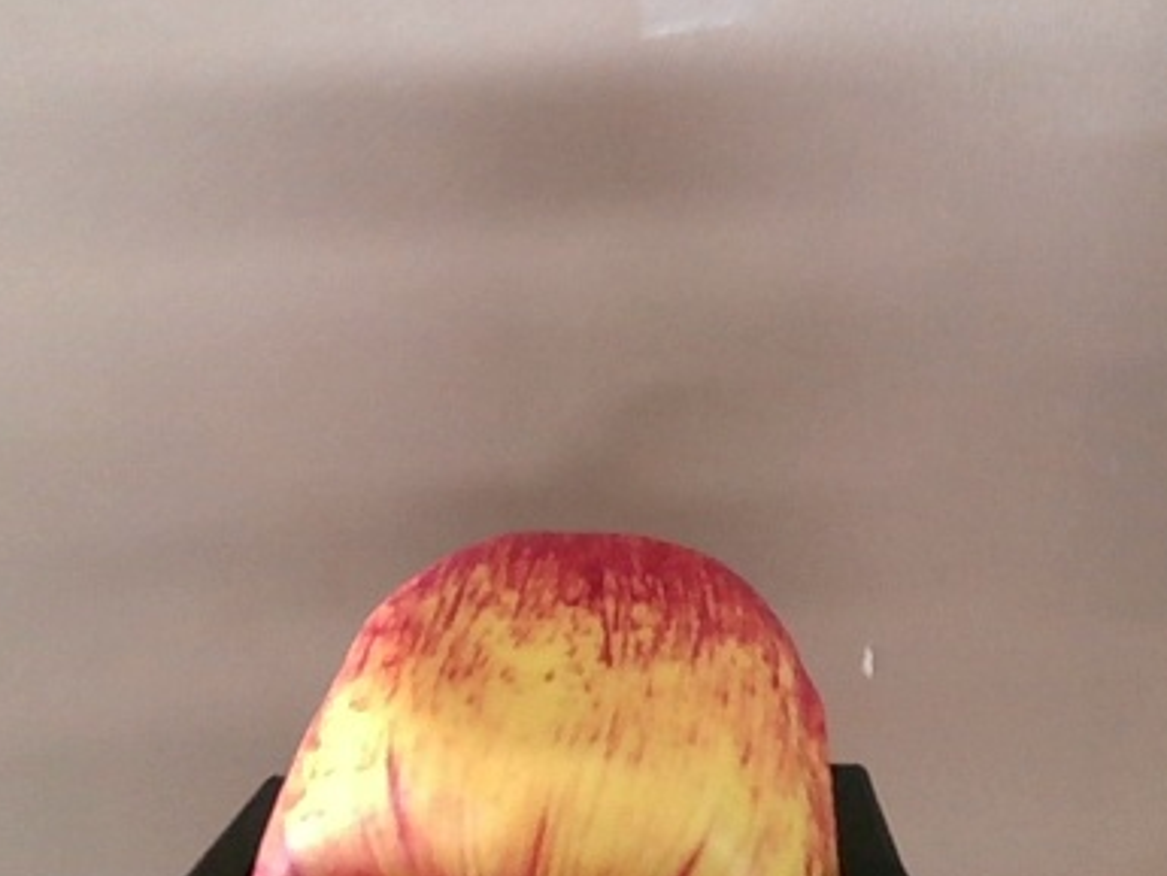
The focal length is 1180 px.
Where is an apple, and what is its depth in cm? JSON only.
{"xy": [547, 865], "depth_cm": 10.9}
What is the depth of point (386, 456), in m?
0.264
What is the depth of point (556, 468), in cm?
26.6
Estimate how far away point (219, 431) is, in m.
0.261
